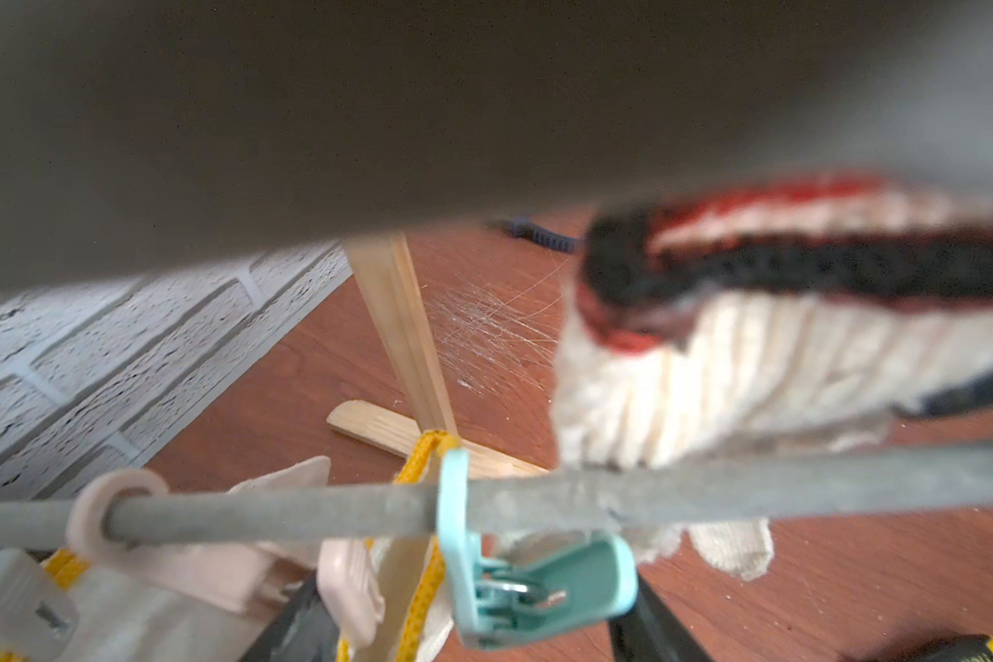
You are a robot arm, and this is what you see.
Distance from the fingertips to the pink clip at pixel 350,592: 2.7 cm.
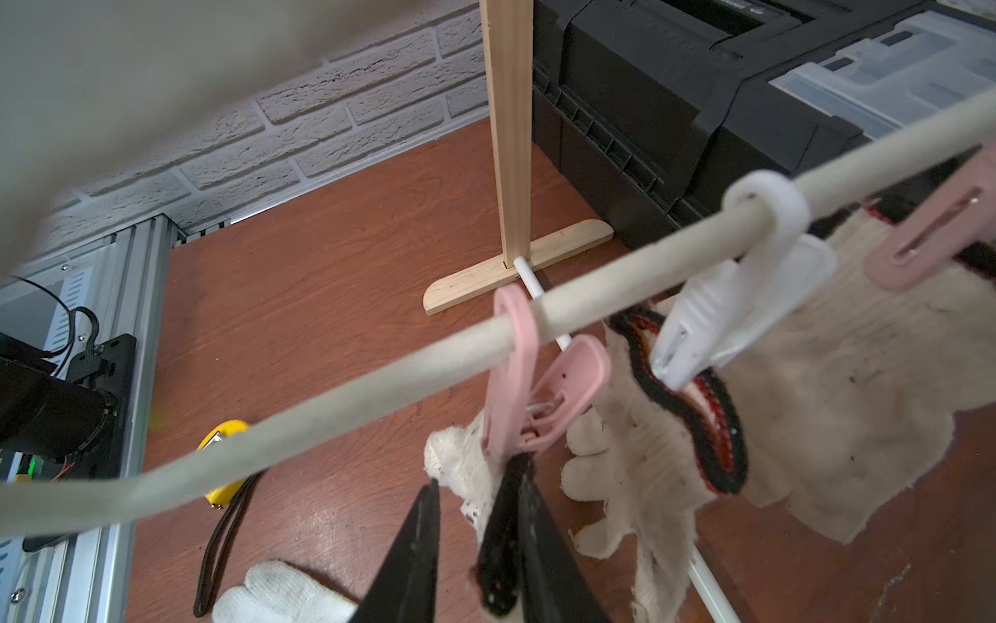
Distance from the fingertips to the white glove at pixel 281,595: 26.5 cm.
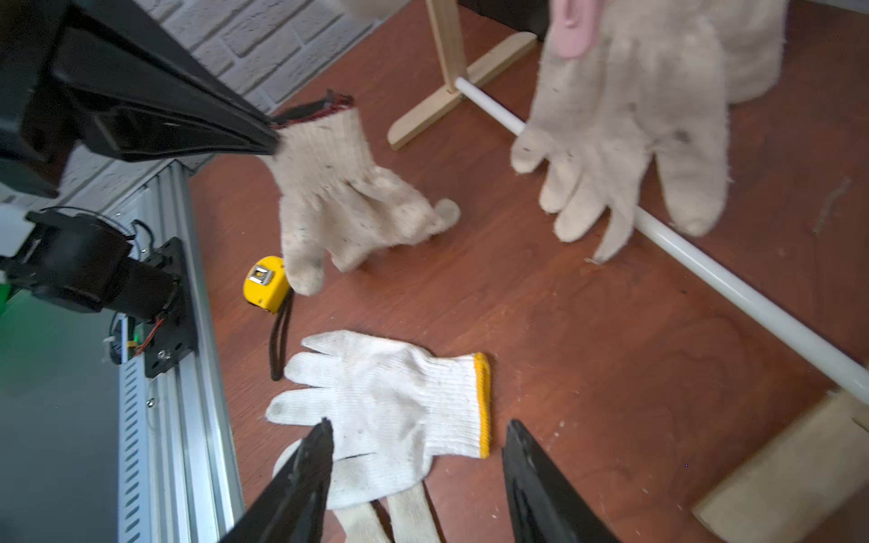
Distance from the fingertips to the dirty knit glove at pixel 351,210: 17.4 cm.
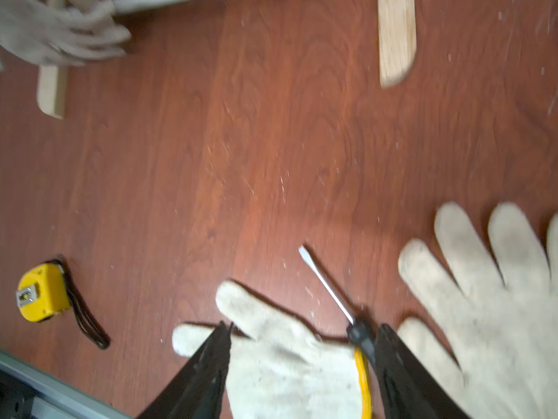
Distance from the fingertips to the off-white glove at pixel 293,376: 15.4 cm.
